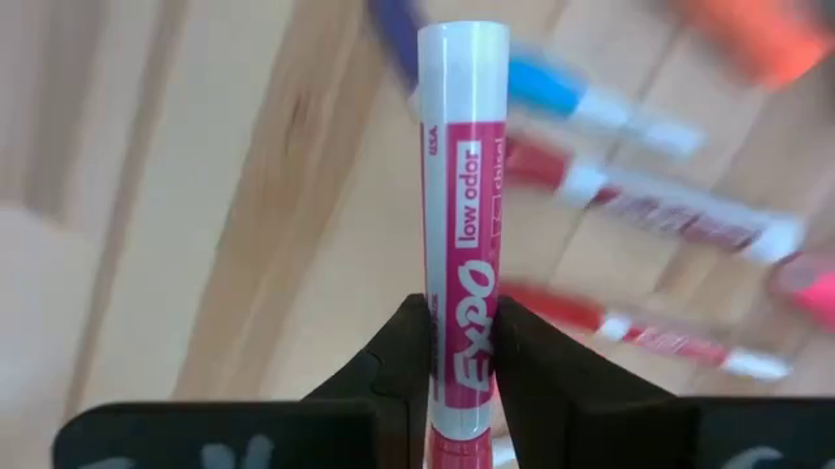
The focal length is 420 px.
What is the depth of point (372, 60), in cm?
15.6
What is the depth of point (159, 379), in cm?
18.9
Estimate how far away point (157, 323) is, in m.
0.182
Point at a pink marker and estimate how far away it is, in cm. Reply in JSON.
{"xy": [462, 47], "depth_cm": 7.7}
